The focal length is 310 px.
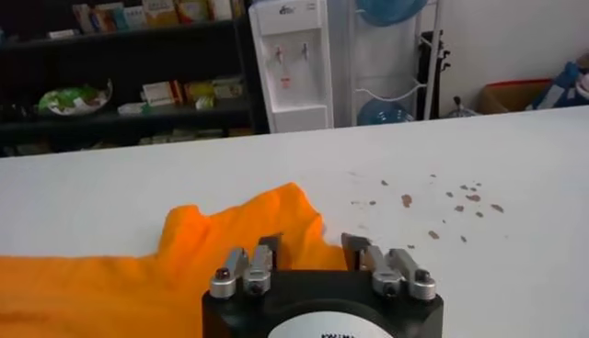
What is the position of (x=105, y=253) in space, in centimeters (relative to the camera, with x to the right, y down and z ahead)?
(-16.5, 7.0, 25.9)

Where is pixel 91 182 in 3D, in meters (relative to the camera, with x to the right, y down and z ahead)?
(-0.245, 0.012, 0.359)

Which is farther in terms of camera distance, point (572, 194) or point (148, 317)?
point (572, 194)

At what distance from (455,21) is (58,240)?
1.707 meters

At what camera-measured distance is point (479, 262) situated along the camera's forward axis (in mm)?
211

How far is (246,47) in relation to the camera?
53.60 inches

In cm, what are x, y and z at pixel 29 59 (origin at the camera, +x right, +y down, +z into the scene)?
(-140.6, -59.5, 158.9)

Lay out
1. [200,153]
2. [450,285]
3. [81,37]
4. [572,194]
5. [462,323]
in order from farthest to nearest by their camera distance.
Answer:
[81,37] → [200,153] → [572,194] → [450,285] → [462,323]

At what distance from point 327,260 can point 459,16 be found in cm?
161.8

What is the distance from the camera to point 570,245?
0.213m

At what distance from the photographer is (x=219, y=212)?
27.7 centimetres

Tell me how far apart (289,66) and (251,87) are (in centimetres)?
34.6

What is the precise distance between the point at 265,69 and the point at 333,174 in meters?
1.035

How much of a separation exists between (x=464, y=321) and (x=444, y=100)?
171.3 centimetres

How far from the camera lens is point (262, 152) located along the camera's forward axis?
0.370 meters

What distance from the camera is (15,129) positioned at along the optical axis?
1501mm

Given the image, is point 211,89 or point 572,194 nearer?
point 572,194

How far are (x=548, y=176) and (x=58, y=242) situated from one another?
1.482 ft

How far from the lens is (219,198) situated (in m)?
0.305

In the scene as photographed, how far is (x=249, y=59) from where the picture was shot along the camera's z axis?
146.2cm

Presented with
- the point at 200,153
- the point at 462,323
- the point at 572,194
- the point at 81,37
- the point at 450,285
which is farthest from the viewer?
the point at 81,37

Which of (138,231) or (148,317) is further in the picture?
(138,231)

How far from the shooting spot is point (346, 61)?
157.2 centimetres
